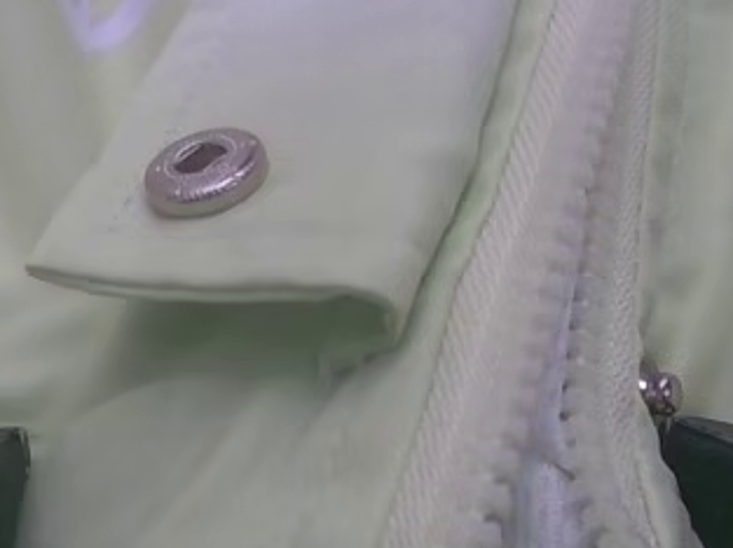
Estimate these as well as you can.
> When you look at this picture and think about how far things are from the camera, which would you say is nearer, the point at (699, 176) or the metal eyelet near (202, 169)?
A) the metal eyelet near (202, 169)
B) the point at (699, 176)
A)
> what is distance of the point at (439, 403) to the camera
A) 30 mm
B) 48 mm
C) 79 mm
C)
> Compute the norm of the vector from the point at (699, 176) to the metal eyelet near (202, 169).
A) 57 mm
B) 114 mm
A)
